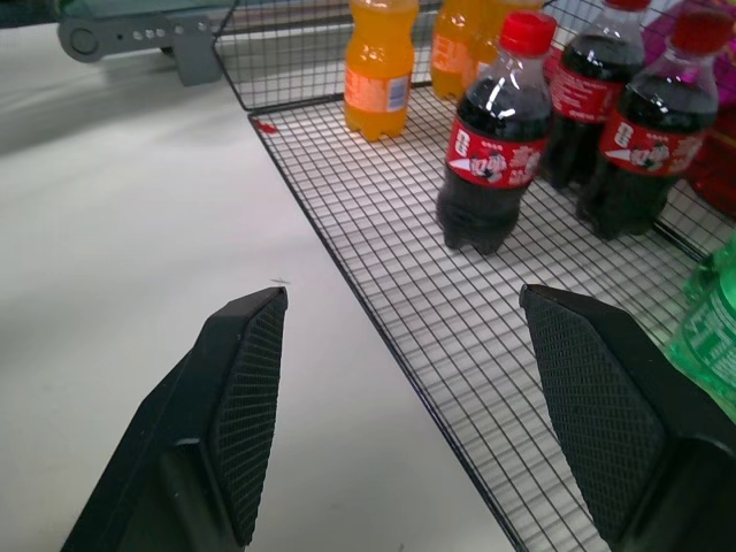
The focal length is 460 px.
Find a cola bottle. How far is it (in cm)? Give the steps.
Location: (499, 132)
Opposite edges: (455, 119), (544, 143)
Apparent size = sqrt((544 - 455)**2 + (143 - 119)**2) = 92 px
Physical size ~ 5.6 cm
Distance = focal length * physical size / apparent size = 460 * 5.6 / 92 = 28.0 cm
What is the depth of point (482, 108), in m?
0.27
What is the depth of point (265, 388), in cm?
8.2
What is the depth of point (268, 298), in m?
0.09
